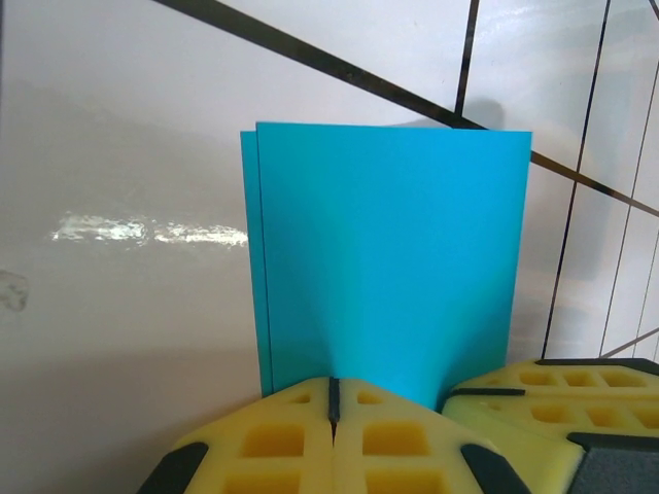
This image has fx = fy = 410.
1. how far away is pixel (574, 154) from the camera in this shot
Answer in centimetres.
17.3 cm or so.
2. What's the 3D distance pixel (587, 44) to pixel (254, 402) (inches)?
approx 7.2 in
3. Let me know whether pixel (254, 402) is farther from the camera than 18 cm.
No.
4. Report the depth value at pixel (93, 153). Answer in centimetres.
It's roughly 5.7 cm from the lens.
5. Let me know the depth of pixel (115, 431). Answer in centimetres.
About 6.5 cm from the camera.
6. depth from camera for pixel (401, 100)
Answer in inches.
It's about 3.8 in away.
